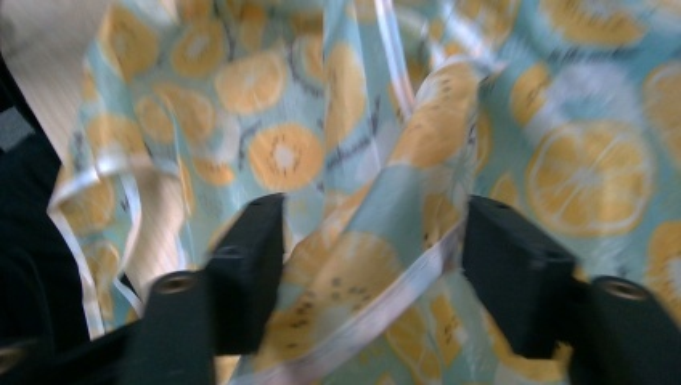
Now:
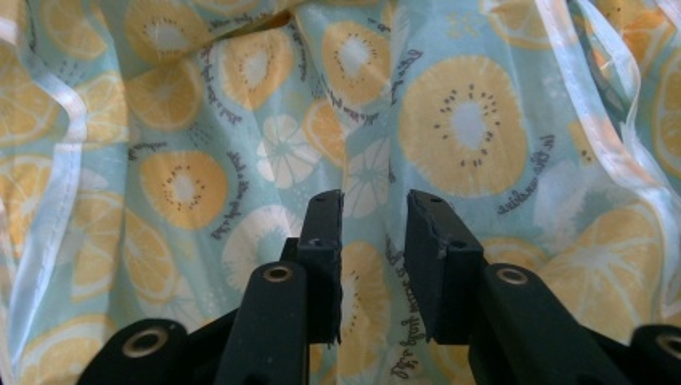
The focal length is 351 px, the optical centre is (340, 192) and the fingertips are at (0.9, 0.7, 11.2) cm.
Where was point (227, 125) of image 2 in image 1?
[304, 96]
